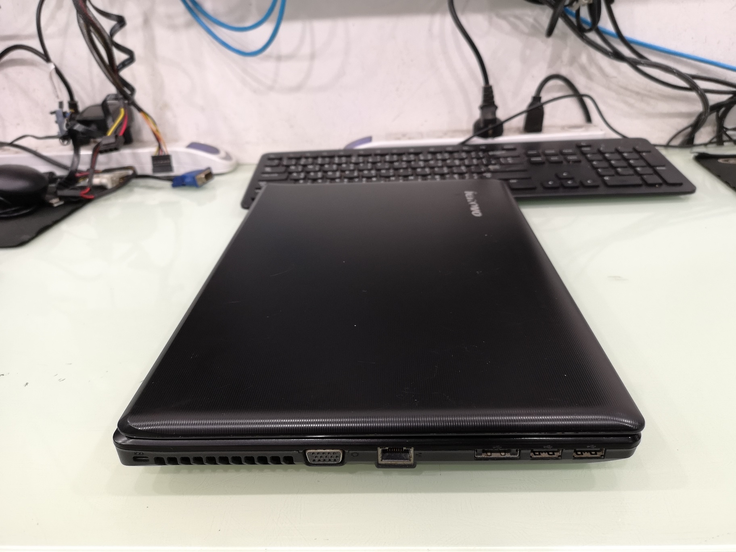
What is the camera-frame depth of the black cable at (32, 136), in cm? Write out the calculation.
Edge pixels: (10, 141), (59, 136)
Real span across the line of sight: about 6.0 cm
Apparent span = sqrt((59 - 10)^2 + (141 - 136)^2) = 49 px
Focal length: about 570 px
Distance from the camera = focal length * real span / apparent span = 570 * 6.0 / 49 = 69.8 cm
